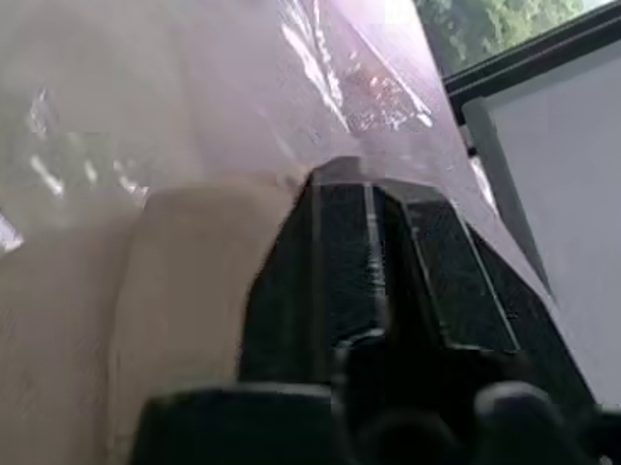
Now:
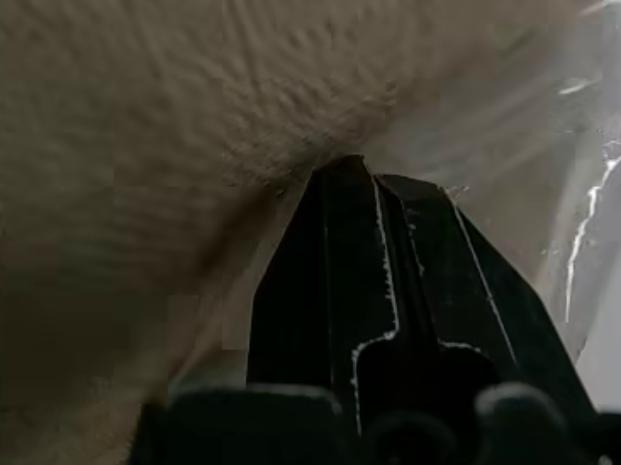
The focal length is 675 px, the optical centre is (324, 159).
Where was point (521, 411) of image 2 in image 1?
on the gripper
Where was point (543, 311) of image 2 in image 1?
on the gripper
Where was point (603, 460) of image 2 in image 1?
on the gripper
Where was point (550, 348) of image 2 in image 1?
on the gripper
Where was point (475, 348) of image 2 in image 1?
on the gripper
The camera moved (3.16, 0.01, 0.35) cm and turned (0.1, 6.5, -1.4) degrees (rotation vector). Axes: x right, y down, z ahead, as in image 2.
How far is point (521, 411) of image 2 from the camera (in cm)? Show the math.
Match in image 1: it moves with the camera, so can't triangulate
Depth: about 5.8 cm
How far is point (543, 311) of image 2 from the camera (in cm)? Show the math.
Match in image 1: it moves with the camera, so can't triangulate
Depth: about 7.0 cm
